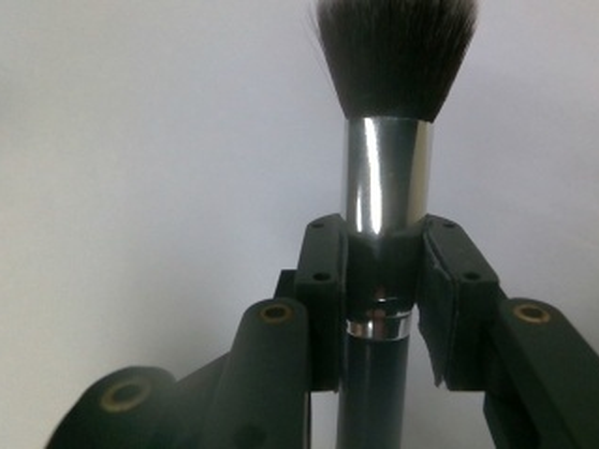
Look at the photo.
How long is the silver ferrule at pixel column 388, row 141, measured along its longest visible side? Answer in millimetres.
around 43 mm

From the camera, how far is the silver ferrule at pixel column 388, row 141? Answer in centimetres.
around 7.7 cm

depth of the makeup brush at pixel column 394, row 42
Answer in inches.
around 2.8 in

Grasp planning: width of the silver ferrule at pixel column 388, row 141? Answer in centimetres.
around 1.4 cm

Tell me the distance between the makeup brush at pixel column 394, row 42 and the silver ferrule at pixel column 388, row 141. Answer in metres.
around 0.017 m

